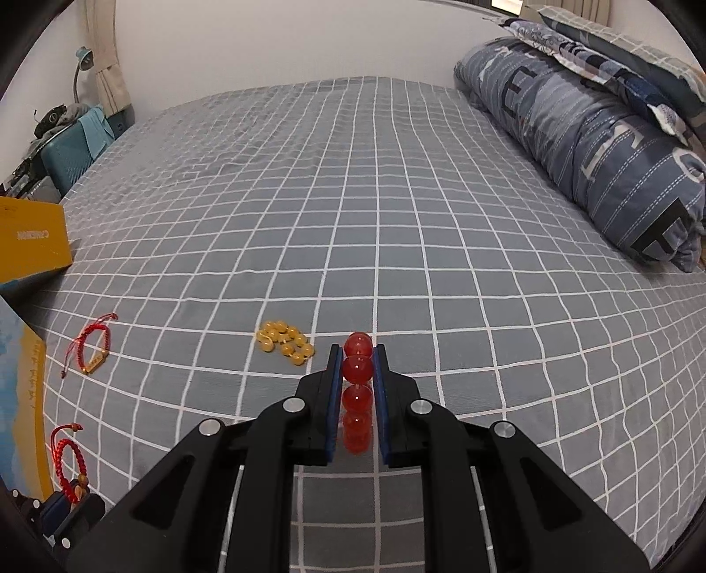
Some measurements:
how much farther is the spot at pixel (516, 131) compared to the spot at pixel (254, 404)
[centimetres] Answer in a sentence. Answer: In this image, the spot at pixel (516, 131) is behind the spot at pixel (254, 404) by roughly 35 cm.
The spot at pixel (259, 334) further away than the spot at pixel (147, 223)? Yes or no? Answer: no
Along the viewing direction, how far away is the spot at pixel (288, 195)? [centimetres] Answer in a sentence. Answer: Seen from the camera, the spot at pixel (288, 195) lies at a depth of 37 cm.
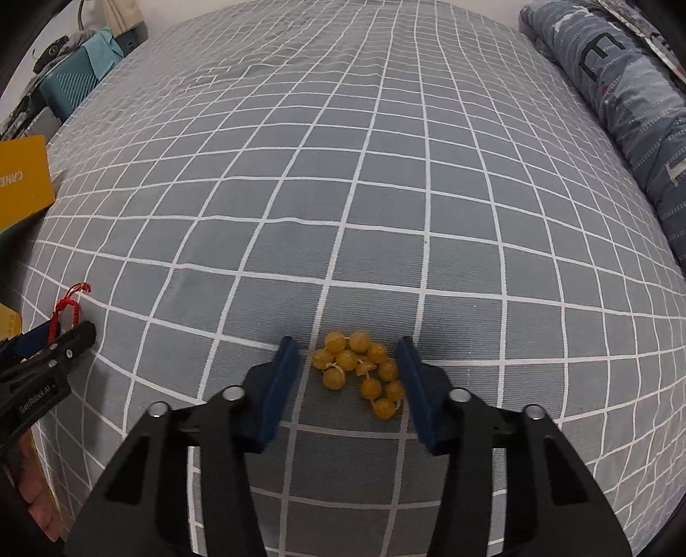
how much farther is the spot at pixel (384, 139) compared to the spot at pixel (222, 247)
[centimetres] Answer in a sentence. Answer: In this image, the spot at pixel (384, 139) is behind the spot at pixel (222, 247) by roughly 5 cm.
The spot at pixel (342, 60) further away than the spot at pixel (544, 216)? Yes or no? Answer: yes
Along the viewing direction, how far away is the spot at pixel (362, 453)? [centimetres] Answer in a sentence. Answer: Seen from the camera, the spot at pixel (362, 453) lies at a depth of 10 cm.
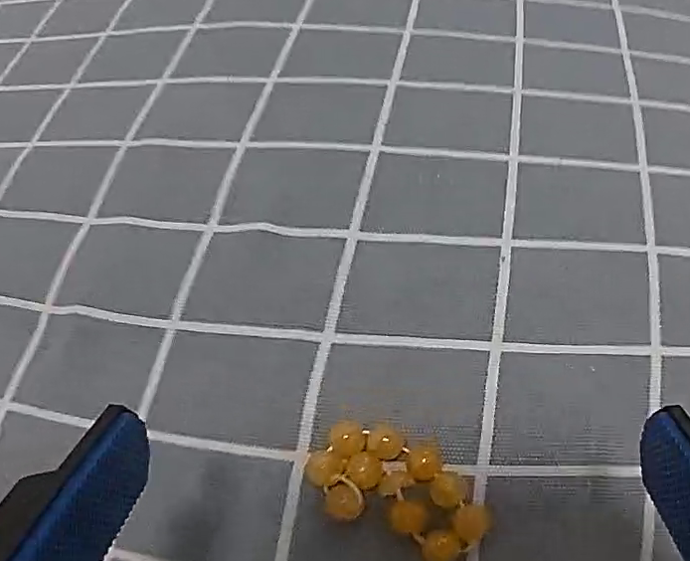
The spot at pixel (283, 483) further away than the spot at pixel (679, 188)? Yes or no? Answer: no
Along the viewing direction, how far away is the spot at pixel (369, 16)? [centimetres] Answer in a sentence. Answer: Seen from the camera, the spot at pixel (369, 16) lies at a depth of 26 cm.
